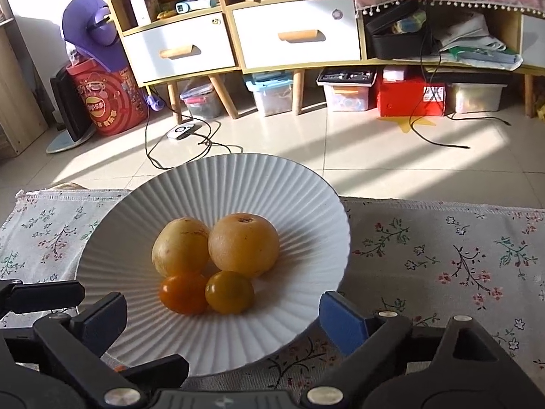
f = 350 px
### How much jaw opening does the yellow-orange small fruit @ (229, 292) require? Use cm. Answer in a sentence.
For the yellow-orange small fruit @ (229, 292), the width is 3.2 centimeters.

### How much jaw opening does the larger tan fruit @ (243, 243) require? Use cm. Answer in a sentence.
For the larger tan fruit @ (243, 243), the width is 4.9 centimeters.

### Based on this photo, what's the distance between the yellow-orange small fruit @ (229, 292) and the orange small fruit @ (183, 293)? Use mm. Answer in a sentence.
The yellow-orange small fruit @ (229, 292) and the orange small fruit @ (183, 293) are 32 millimeters apart.

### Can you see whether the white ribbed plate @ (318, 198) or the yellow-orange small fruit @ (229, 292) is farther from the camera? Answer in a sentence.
Out of the white ribbed plate @ (318, 198) and the yellow-orange small fruit @ (229, 292), the one further from the camera is the white ribbed plate.

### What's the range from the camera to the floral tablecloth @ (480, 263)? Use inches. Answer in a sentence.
The camera is separated from the floral tablecloth @ (480, 263) by 8.2 inches.

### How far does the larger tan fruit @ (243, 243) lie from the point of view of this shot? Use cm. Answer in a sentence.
The larger tan fruit @ (243, 243) is at a depth of 22.5 centimeters.

